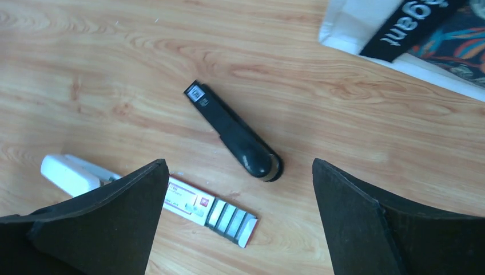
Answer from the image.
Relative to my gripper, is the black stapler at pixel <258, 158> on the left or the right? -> That's right.
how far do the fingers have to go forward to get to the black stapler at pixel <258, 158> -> 5.3 cm in the pointing direction.
